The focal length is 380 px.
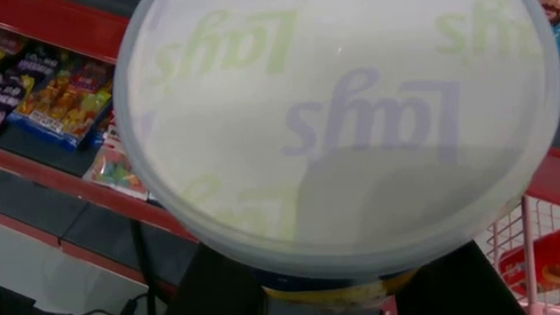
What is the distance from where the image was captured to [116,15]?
1.012 feet

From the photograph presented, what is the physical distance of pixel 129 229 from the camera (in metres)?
1.06

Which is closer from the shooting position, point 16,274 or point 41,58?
point 41,58

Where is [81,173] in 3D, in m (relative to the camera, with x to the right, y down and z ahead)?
(-0.361, 0.030, 0.696)

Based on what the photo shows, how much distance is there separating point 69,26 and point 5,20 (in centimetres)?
7.0

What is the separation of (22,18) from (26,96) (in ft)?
1.64

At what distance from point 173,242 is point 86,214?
26.6 cm

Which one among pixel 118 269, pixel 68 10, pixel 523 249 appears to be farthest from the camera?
pixel 118 269

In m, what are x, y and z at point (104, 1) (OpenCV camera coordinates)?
(-0.145, -0.129, 0.315)

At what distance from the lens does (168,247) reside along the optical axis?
1.04 meters

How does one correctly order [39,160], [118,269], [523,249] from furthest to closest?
[118,269] → [39,160] → [523,249]

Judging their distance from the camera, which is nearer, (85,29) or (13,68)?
(85,29)

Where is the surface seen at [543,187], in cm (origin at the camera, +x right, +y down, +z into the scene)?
(19.3, 2.2, 26.7)

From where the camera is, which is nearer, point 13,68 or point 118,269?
point 13,68

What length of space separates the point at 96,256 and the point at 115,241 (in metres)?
0.06

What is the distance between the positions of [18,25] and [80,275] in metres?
0.94

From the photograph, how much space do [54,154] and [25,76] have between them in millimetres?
214

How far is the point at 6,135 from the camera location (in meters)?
0.73

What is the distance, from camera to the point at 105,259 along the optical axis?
103.4cm

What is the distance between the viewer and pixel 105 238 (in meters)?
1.05

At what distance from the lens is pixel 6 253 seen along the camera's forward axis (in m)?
1.12

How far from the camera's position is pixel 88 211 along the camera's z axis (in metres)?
1.09

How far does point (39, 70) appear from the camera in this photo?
2.651ft
